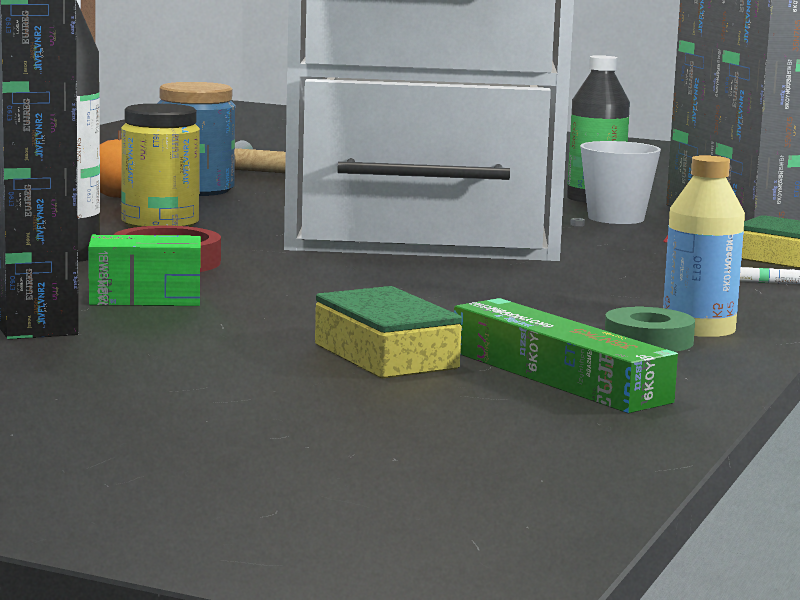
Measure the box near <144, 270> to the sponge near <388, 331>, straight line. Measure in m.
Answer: around 0.28 m
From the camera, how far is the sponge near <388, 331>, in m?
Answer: around 1.34 m
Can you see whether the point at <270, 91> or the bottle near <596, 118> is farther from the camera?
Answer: the point at <270, 91>
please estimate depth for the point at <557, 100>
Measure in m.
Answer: around 1.72 m
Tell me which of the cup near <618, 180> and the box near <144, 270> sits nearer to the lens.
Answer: the box
